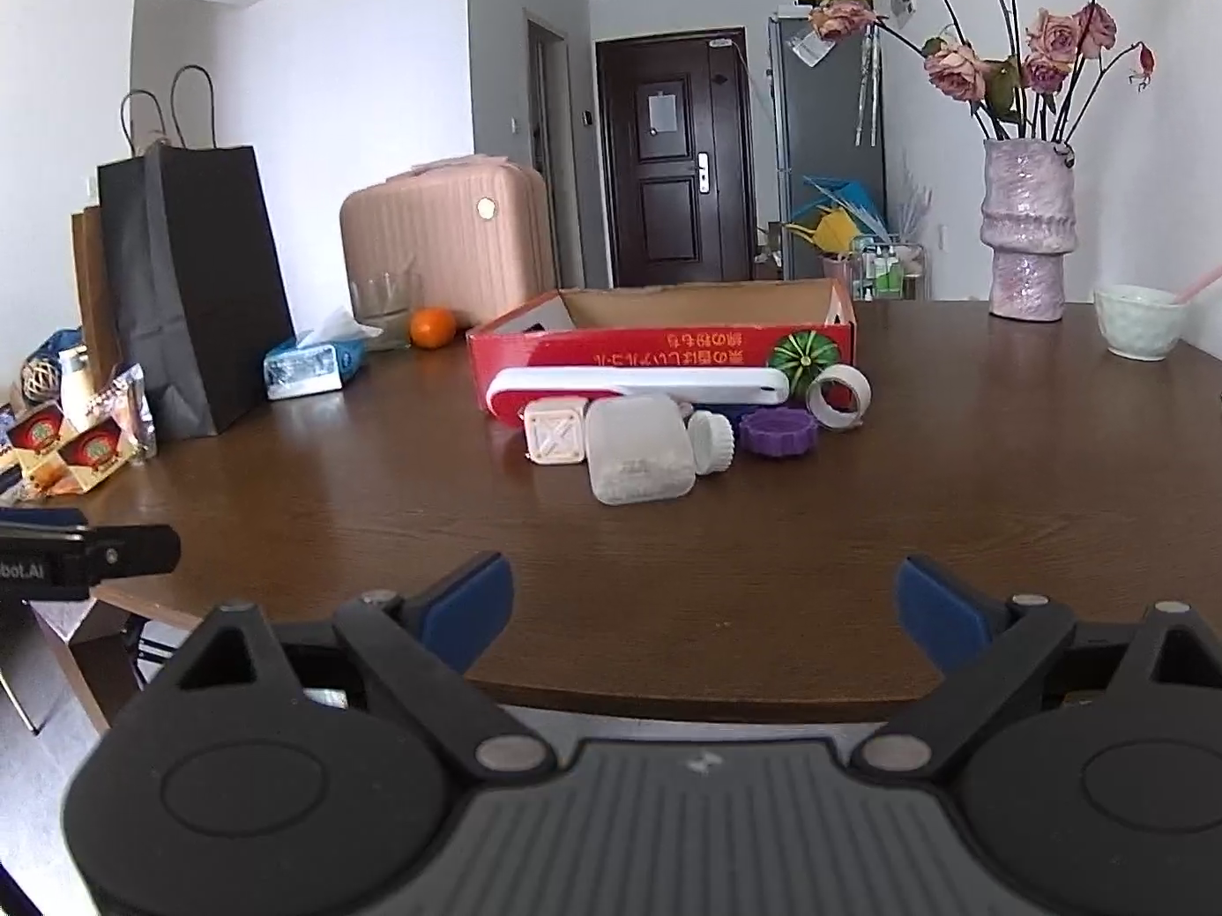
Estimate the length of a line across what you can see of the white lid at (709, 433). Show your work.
Real size ≈ 4.0 cm
Endpoints: (705, 411), (718, 473)
Size in the image = √((718 − 705)² + (473 − 411)²) = 63 px
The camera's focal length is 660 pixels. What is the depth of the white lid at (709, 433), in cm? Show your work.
Depth = focal length × real size / size in the image = 660 × 4.0 / 63 = 41.9 cm
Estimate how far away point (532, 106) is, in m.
3.611
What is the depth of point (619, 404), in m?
0.436
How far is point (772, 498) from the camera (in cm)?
38.5
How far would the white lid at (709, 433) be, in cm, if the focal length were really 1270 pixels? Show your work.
Depth = focal length × real size / size in the image = 1270 × 4.0 / 63 = 80.6 cm
